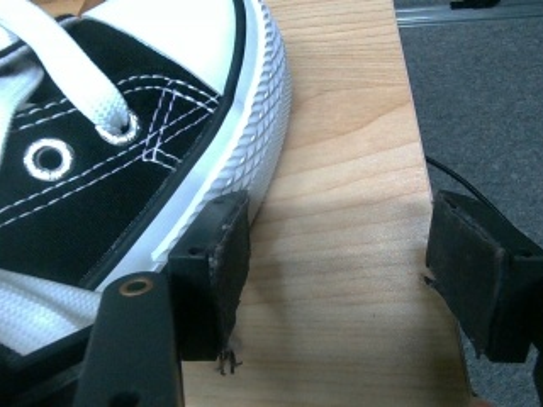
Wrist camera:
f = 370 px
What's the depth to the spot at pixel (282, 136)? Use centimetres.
About 13.7 cm
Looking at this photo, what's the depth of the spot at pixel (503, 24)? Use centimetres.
About 96.0 cm
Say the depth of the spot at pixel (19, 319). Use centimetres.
About 8.4 cm
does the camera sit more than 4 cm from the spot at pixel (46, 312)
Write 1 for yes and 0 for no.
1
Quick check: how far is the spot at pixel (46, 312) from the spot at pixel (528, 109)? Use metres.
About 0.996 m
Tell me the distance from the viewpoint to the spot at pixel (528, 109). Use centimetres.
About 80.3 cm
